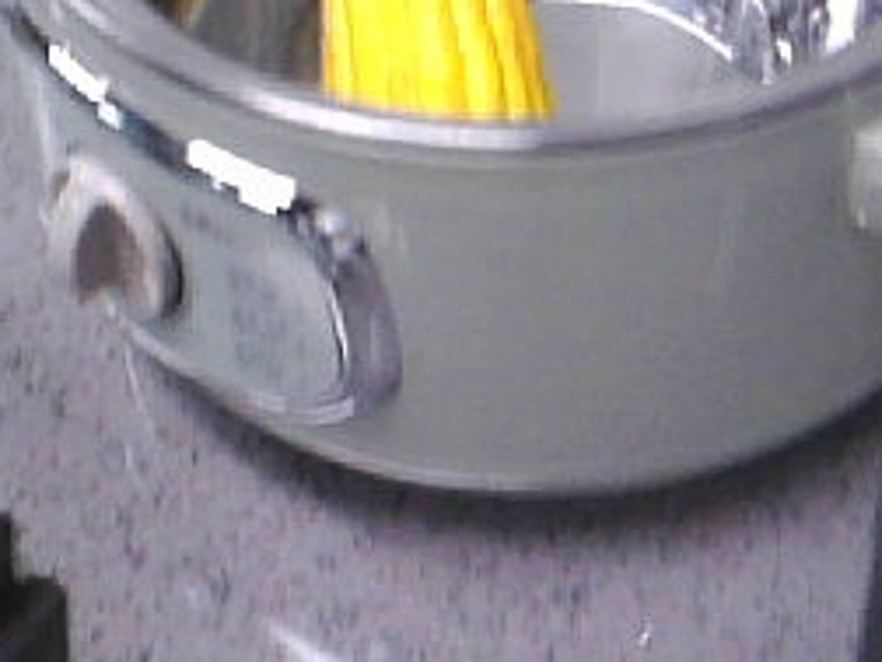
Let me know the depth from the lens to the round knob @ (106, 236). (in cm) 35.5
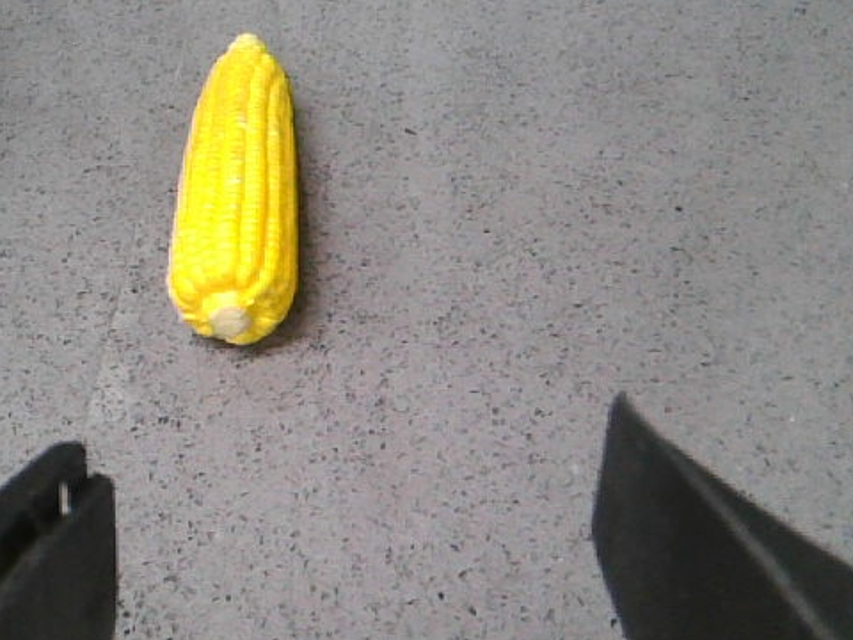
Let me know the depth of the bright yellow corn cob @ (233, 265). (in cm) 31.3
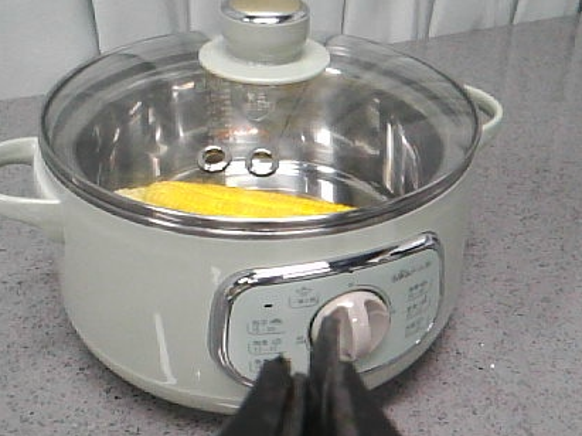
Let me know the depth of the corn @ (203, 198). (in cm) 39.0
